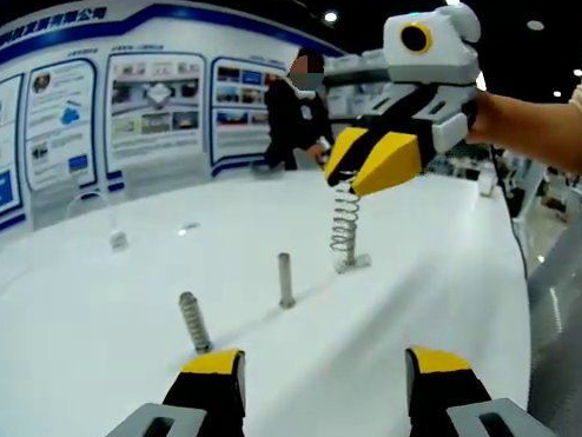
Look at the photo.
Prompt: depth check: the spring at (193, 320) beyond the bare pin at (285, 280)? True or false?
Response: False.

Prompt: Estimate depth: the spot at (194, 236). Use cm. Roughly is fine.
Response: 46 centimetres.

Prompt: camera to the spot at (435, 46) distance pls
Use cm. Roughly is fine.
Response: 13 centimetres.

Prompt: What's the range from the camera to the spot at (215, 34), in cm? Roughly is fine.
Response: 191 centimetres.

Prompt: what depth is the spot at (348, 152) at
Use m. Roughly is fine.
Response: 0.15 metres.

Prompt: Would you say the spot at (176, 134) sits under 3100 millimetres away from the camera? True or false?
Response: True.

